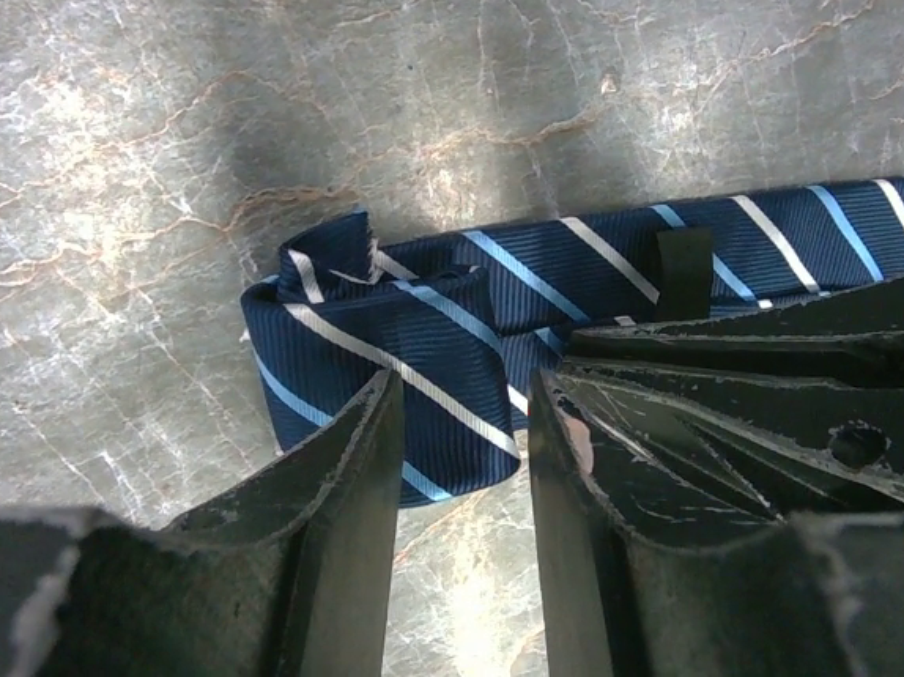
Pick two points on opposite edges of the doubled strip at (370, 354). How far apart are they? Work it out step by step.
Physical size ≈ 6.1 cm
Edges: (290, 304), (516, 445)
Size in the image = √((516 − 290)² + (445 − 304)²) = 266 px
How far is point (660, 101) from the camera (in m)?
0.175
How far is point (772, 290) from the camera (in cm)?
20.1
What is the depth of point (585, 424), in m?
0.108
